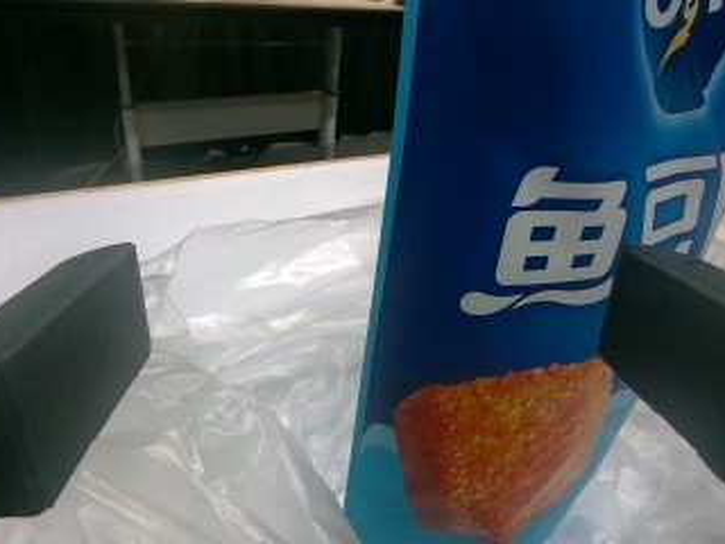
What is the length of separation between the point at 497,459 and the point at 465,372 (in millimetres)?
29

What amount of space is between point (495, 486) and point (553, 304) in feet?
0.185

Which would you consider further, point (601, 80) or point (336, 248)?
point (336, 248)

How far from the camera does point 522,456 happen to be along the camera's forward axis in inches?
5.06

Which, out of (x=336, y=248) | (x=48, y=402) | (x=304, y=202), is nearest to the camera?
(x=48, y=402)

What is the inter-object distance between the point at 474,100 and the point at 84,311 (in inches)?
2.72

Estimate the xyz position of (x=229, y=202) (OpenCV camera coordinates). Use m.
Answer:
(-0.116, -0.060, 0.423)

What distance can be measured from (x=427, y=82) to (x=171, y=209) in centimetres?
36.5

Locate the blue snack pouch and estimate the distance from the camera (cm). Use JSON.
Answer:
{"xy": [560, 273], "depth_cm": 10.3}

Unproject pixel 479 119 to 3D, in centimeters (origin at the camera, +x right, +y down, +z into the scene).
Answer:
(1.9, -2.6, 8.3)

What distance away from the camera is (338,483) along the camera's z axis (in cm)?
20.3

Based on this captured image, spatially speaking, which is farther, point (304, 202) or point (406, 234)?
point (304, 202)

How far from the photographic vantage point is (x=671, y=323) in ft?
0.264

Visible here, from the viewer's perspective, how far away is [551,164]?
9.2 centimetres

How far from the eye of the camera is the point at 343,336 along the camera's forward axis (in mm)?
269

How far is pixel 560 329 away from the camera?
0.112m

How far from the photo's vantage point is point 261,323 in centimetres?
26.5

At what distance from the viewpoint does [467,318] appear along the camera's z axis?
0.106 metres
